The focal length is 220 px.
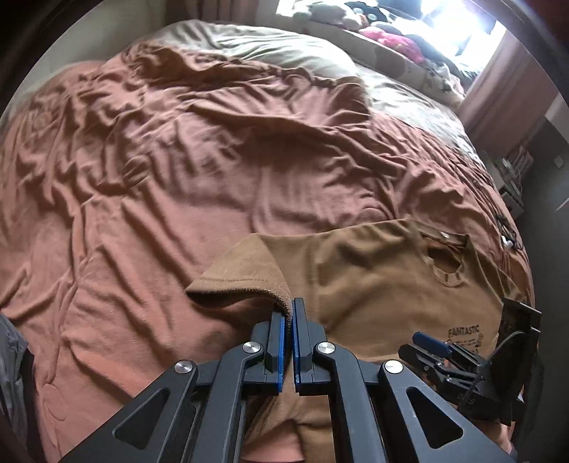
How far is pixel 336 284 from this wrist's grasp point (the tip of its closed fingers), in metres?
0.141

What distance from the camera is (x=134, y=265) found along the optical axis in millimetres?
217

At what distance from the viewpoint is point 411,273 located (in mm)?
291

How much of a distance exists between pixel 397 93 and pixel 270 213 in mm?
889

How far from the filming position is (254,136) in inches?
12.23

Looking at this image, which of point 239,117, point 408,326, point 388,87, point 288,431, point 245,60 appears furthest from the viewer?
point 388,87

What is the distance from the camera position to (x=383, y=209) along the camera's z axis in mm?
321

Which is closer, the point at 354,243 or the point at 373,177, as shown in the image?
the point at 354,243

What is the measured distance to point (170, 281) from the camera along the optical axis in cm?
21.9

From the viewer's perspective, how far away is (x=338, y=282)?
0.845 feet

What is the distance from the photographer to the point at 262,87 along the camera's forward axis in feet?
1.315

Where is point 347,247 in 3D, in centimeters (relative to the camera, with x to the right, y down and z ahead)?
(8.3, 0.0, 27.9)

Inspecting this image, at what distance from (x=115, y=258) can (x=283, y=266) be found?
0.700ft

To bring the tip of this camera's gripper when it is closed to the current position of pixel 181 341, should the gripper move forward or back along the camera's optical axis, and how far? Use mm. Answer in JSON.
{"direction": "forward", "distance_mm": 54}

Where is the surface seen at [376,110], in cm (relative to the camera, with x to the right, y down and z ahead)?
(26.7, -39.8, 50.8)

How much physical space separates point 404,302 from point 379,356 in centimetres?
8.9

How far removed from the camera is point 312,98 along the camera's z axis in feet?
1.374

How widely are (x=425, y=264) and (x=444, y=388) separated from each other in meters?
0.217

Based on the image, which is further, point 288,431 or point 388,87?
point 388,87

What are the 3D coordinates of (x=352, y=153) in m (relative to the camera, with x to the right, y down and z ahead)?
(0.118, -0.163, 0.344)

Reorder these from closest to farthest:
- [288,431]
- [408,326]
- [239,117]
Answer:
[288,431]
[408,326]
[239,117]

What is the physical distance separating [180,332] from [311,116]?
1.423ft

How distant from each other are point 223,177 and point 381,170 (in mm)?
265

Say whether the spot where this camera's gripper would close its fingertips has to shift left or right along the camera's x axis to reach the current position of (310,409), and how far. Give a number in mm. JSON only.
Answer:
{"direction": "right", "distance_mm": 26}

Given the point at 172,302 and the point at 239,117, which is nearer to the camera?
the point at 172,302

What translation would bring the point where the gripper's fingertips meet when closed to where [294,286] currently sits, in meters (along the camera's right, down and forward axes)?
(0.012, 0.011, 0.121)

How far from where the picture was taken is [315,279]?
0.257m
